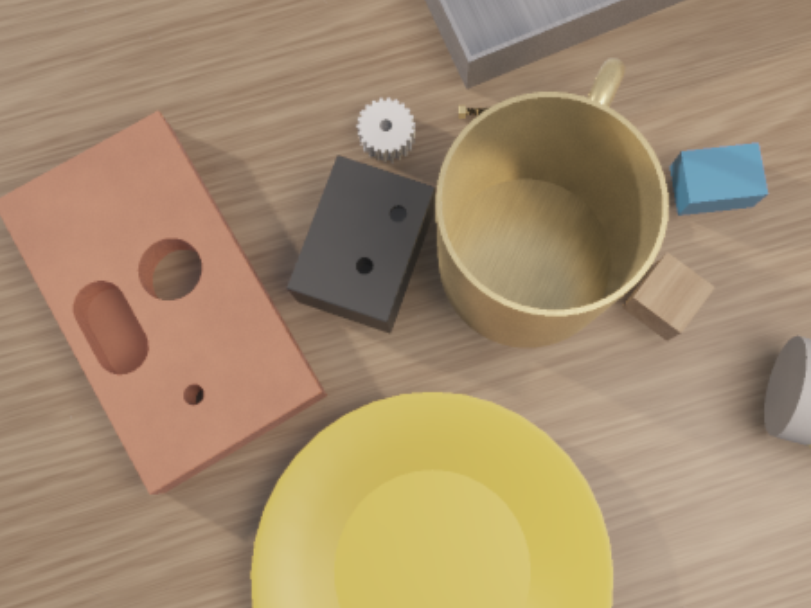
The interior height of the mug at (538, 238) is 9.8 centimetres.
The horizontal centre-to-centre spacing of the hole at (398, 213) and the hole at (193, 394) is 12.1 centimetres.
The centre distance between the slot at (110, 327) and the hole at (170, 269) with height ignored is 3.7 centimetres.
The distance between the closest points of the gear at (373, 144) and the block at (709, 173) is 12.6 centimetres.
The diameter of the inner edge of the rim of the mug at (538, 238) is 8.3 centimetres.
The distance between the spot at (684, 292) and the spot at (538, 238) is 7.3 centimetres.
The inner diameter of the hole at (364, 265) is 0.8 centimetres.
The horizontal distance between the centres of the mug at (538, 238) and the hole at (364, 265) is 7.6 centimetres.
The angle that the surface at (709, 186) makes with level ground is 0°.
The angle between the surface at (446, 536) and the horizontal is 0°.
